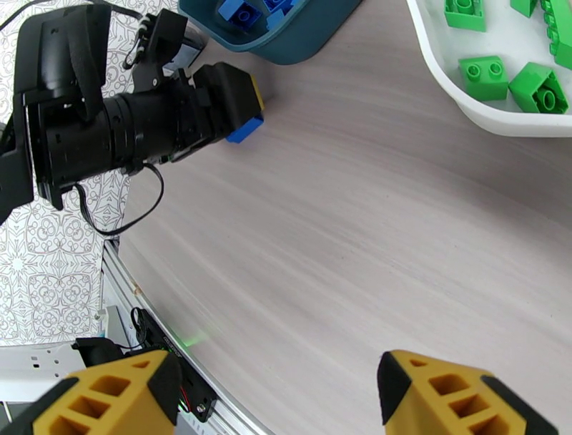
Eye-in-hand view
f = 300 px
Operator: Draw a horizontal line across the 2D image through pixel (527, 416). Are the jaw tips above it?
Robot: yes
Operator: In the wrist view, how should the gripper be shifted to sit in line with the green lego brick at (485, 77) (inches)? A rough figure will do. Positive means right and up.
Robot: +5, +4
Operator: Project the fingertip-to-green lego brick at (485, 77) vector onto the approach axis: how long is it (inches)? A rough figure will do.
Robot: 4
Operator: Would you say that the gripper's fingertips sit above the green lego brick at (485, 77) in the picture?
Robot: no
